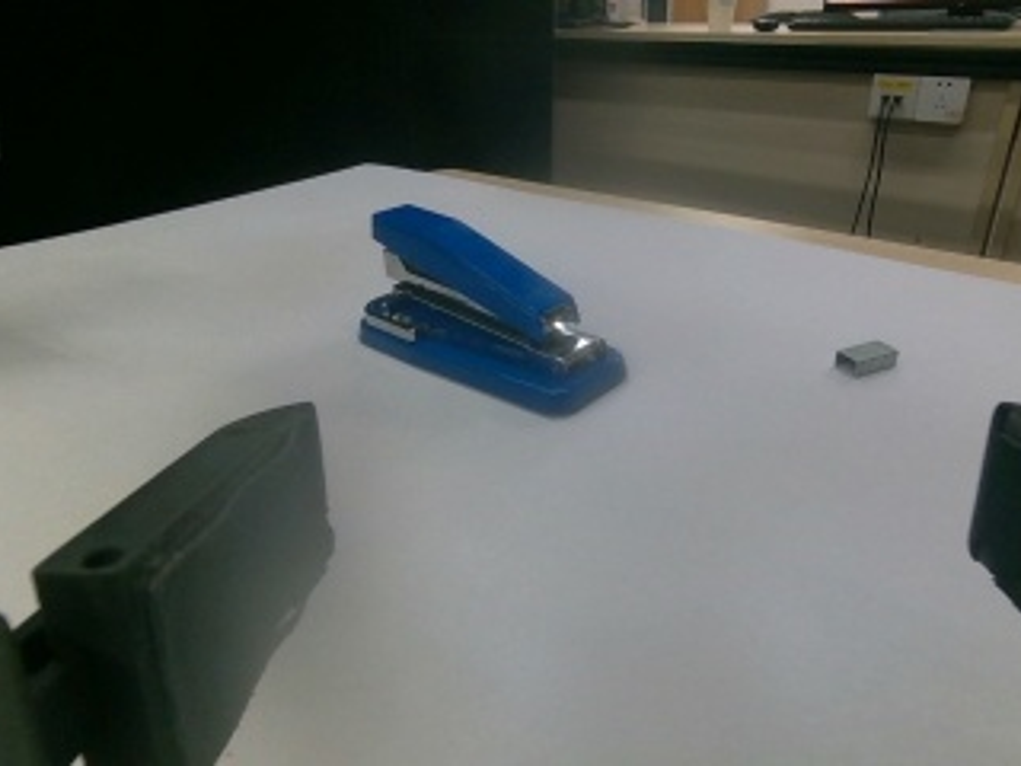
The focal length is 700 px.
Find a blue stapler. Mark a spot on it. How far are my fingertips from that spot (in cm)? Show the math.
Where the fingertips would meet: at (637, 422), depth ~ 11.2 cm
Blue stapler: at (476, 320), depth ~ 30.3 cm
Forward = object depth - fingertip depth = 30.3 - 11.2 = 19.1 cm
Right of the fingertips ~ -5.5 cm
Down from the fingertips ~ -3.3 cm
Total distance = sqrt(forward**2 + right**2 + down**2) = sqrt(19.1**2 + (-5.5)**2 + (-3.3)**2) = 20.1 cm
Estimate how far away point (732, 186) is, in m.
1.586
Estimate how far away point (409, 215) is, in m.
0.324
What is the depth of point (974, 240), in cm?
139.3
